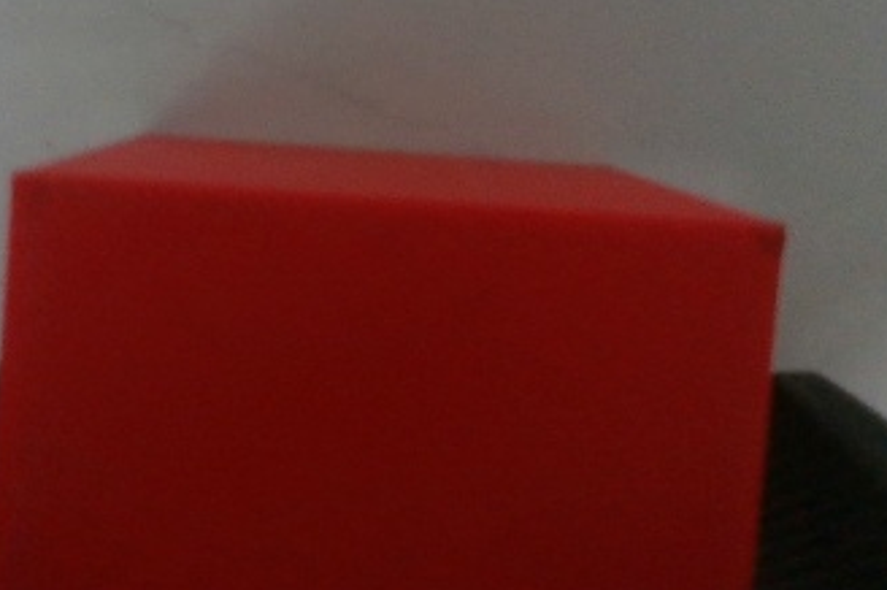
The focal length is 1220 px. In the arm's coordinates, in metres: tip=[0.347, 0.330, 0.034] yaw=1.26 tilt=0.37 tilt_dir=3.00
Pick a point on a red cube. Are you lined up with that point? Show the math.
Red cube: pixel (385, 377)
Going straight down, the gripper lands at: (387, 456)
Offset right in the image ≈ 0.000 m
Offset up in the image ≈ 0.013 m
Image right, in the arm's axes = (cos(yaw), sin(yaw)) = (cos(1.26), sin(1.26)) = (0.306, 0.952)
Image up, in the arm's axes = (-sin(yaw), cos(yaw)) = (-0.952, 0.306)
Move = offset right * image right + offset up * image up = 0.000 * (0.306, 0.952) + 0.013 * (-0.952, 0.306) = (-0.012, 0.004) m
Goal = tip + move = (0.347, 0.330) + (-0.012, 0.004) = (0.335, 0.334) m
Length of the move = sqrt((-0.012)^2 + 0.004^2) = 0.013 m
Lined up (within 0.02 m)? 0.013 < 0.02, so yes
